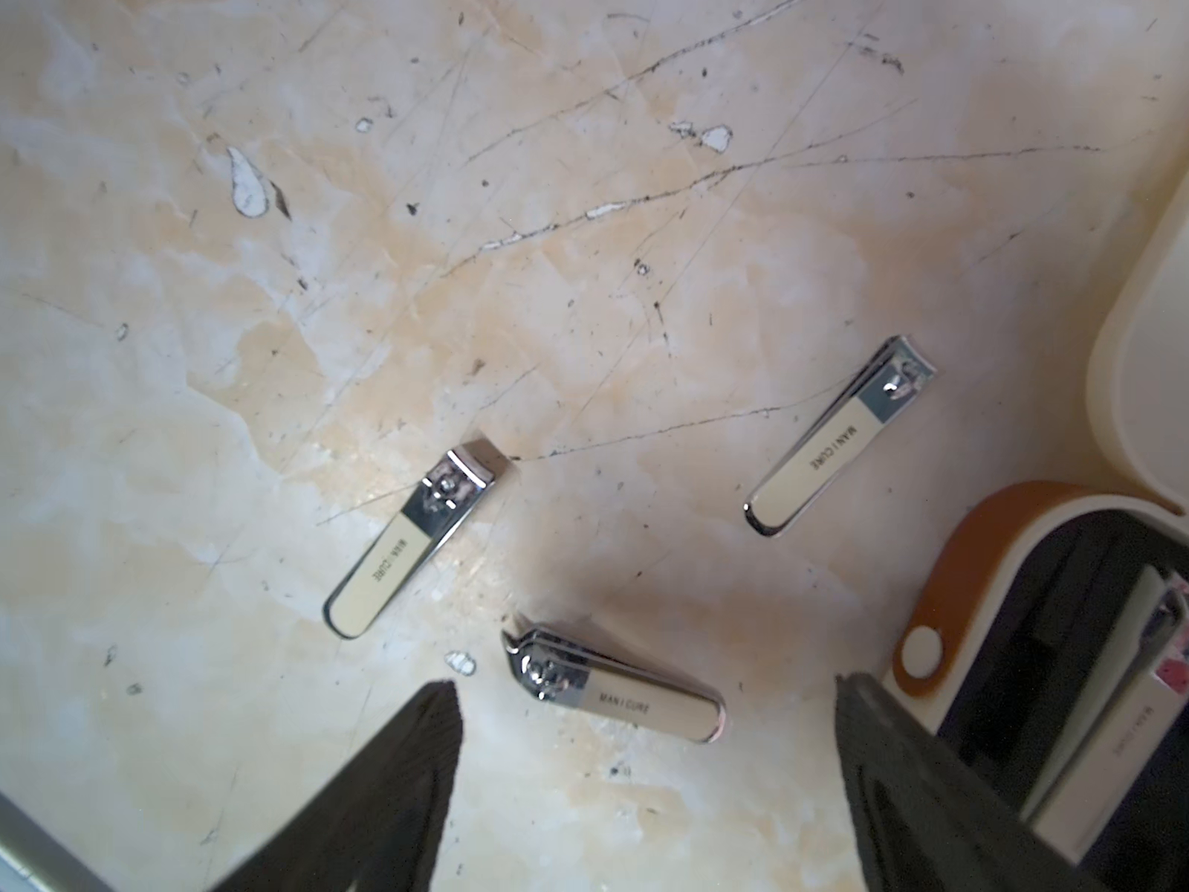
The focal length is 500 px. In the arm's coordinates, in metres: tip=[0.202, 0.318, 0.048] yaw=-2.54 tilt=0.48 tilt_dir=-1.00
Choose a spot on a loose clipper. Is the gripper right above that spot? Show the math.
Loose clipper: pixel (615, 688)
Where the gripper would land: (637, 645)
Offset right in the picture ~ -0.005 m
Offset up in the picture ~ -0.010 m
Picture right, in the arm's axes = (cos(yaw), sin(yaw)) = (cos(-2.54), sin(-2.54)) = (-0.824, -0.566)
Picture up, in the arm's axes = (-sin(yaw), cos(yaw)) = (0.566, -0.824)
Move = offset right * picture right + offset up * picture up = -0.005 * (-0.824, -0.566) + (-0.010) * (0.566, -0.824) = (-0.002, 0.011) m
New position = tip + move = (0.202, 0.318) + (-0.002, 0.011) = (0.200, 0.329) m
Length of the move = sqrt((-0.002)**2 + 0.011**2) = 0.011 m
Lined up (within 0.02 m)? 0.011 < 0.02, so yes
